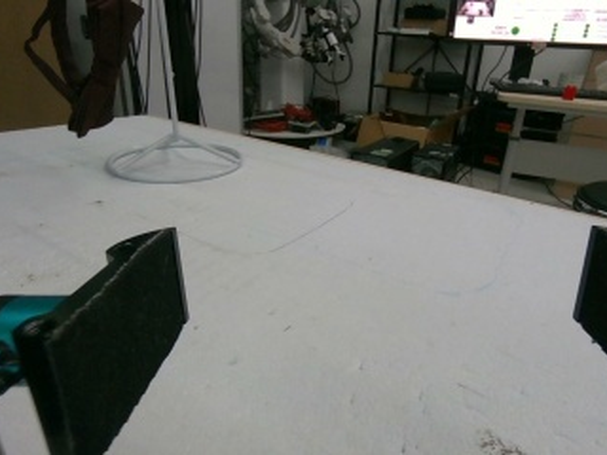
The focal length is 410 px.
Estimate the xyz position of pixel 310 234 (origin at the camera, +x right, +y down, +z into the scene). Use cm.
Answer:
(0.5, 0.5, 30.0)

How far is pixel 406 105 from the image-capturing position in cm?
312.3

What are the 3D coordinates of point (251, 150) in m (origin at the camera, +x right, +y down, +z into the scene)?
(-0.063, -0.093, 0.508)

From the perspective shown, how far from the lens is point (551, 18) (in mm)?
1384

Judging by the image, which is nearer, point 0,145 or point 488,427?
point 488,427

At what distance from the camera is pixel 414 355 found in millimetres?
186

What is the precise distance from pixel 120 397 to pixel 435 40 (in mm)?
3243

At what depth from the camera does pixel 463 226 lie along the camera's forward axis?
0.318m

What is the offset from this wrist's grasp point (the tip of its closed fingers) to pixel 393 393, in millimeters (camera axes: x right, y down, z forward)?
(20, 60, 55)

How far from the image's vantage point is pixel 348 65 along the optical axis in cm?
336.2

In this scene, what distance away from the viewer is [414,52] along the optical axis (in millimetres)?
3008

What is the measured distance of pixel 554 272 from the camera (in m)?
0.255

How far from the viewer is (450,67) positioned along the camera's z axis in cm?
288.1

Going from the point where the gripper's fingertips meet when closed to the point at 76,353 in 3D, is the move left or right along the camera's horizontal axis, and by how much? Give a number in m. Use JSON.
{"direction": "left", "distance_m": 0.049}

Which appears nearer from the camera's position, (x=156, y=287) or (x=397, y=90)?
(x=156, y=287)

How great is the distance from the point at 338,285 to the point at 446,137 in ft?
8.569

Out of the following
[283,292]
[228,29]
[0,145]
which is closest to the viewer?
[283,292]

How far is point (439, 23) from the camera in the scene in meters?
2.768

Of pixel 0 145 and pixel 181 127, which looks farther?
pixel 181 127

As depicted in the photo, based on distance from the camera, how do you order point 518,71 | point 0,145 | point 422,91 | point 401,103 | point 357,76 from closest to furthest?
point 0,145 → point 518,71 → point 422,91 → point 401,103 → point 357,76

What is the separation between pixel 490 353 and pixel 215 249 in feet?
0.581

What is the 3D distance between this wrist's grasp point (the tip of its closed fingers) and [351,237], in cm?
18.6

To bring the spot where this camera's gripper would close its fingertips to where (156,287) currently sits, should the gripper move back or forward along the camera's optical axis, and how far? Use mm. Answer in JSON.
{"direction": "back", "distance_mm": 29}

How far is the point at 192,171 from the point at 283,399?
31.1 centimetres

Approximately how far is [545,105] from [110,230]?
1.284 meters

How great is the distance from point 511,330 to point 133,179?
1.120 feet

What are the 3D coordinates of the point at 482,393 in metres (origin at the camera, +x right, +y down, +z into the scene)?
(0.075, 0.069, 0.166)
